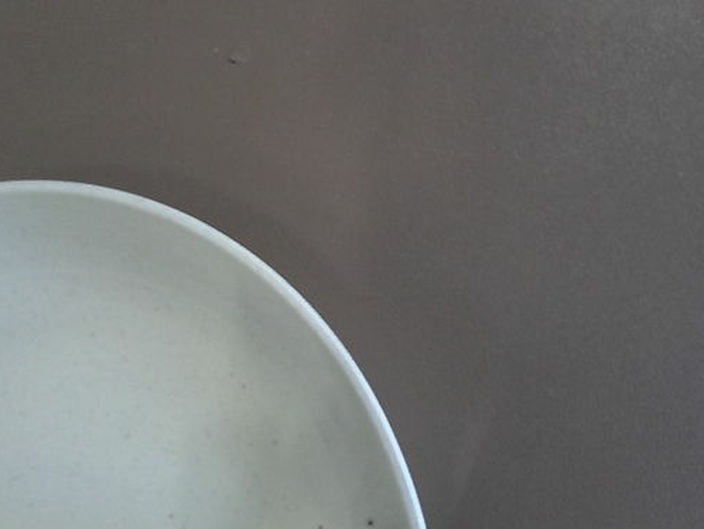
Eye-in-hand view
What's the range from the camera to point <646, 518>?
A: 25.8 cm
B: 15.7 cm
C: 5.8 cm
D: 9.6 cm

B

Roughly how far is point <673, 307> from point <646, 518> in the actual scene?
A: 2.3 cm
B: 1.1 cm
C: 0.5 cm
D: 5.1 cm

D

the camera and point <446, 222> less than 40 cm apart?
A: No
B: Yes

B

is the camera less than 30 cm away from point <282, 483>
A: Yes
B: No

A

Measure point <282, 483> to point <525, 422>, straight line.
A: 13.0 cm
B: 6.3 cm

B

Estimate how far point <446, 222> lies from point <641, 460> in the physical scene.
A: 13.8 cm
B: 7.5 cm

B

